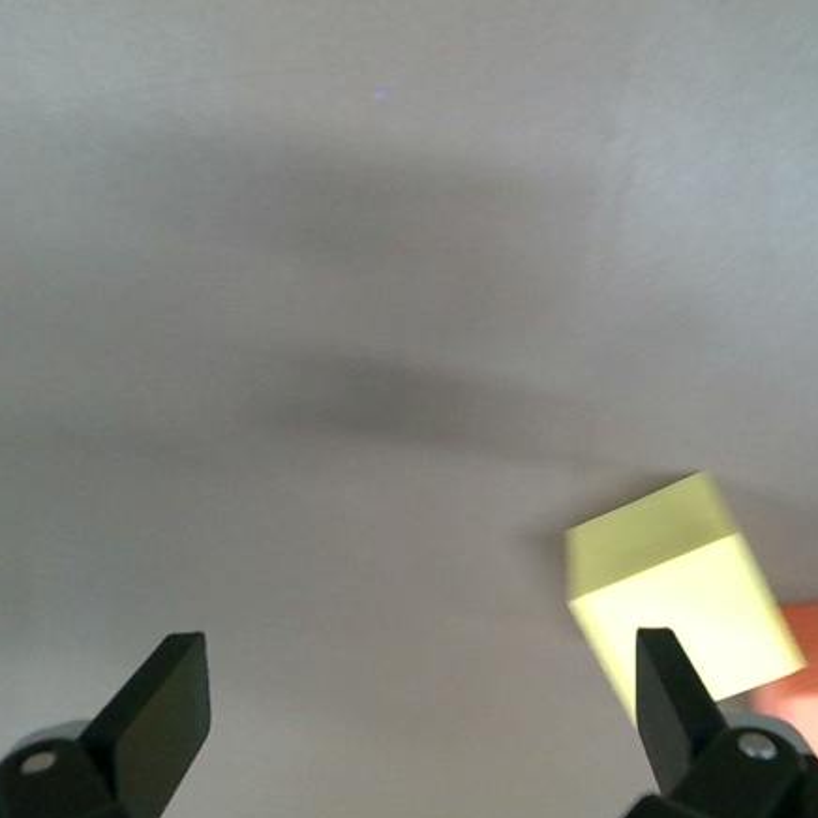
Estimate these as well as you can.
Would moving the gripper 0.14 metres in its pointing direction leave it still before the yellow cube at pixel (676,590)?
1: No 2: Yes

1

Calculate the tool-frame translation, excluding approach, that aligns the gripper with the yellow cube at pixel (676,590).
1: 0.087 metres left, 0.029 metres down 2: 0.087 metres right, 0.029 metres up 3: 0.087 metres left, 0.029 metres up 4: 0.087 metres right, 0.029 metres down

4

